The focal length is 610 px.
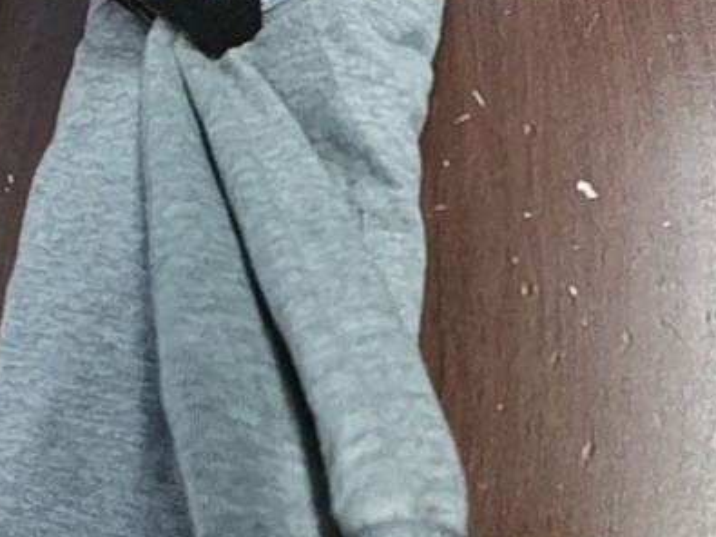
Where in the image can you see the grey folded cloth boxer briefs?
(240,341)

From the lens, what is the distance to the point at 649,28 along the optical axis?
139mm

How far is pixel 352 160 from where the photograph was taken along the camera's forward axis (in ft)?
0.40

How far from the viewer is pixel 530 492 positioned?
0.11 m

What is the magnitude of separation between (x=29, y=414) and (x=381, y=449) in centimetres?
9.5

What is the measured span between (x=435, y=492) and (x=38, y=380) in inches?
3.97

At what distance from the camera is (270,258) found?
9.9 cm

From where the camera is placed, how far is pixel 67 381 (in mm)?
123

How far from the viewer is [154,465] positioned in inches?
4.59

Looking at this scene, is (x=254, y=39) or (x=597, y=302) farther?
(x=254, y=39)

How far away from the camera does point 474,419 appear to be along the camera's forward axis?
12.1 centimetres

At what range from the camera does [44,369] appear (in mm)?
124

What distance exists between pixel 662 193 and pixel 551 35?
0.05 meters

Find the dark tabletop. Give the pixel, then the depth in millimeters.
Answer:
(675,251), 122 millimeters

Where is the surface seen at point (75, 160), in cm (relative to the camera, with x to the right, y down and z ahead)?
(-6.9, -2.8, 13.9)

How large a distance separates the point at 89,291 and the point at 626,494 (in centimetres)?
12.4

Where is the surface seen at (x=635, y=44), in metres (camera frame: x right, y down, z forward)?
(0.070, -0.059, 0.139)
